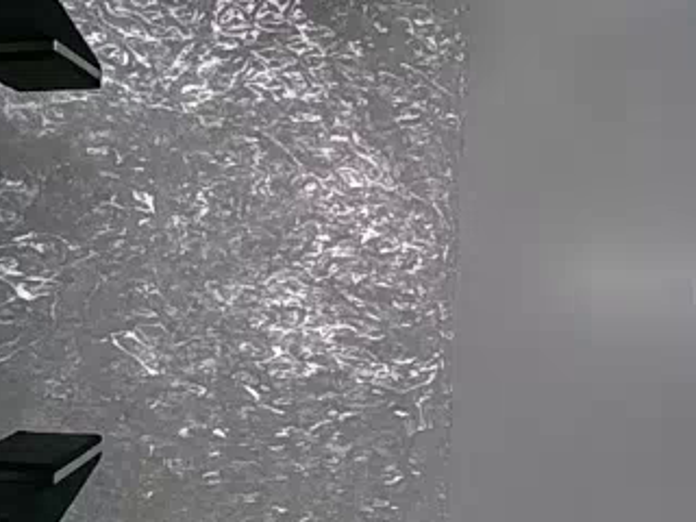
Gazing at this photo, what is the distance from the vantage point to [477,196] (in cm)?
26.8

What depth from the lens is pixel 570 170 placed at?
29.9 centimetres

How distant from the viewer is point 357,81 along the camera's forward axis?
208 millimetres

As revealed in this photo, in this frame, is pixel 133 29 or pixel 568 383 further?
pixel 568 383

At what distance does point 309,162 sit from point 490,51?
165 mm

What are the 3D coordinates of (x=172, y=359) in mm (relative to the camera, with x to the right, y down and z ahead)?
(-63, 36, 166)

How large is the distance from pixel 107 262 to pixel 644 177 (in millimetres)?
331

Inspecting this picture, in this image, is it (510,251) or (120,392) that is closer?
(120,392)

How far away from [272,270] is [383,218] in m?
0.055

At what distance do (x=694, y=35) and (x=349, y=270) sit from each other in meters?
0.365

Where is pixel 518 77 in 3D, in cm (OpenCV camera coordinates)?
(10.6, -11.4, 29.6)

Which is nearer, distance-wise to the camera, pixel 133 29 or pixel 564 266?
pixel 133 29

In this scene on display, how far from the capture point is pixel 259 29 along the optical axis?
7.65 inches

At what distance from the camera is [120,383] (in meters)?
0.159

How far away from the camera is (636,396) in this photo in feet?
0.936

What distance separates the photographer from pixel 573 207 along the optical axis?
29.3 centimetres

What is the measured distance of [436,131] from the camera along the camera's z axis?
0.220 meters

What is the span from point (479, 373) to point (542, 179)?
125 mm

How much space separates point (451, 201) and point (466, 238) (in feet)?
0.149

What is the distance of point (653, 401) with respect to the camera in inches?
11.41

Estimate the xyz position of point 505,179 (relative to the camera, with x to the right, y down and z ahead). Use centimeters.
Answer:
(9.1, -4.7, 27.8)

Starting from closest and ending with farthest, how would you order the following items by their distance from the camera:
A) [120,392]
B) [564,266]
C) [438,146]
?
[120,392] < [438,146] < [564,266]

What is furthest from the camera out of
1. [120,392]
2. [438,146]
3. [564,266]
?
[564,266]
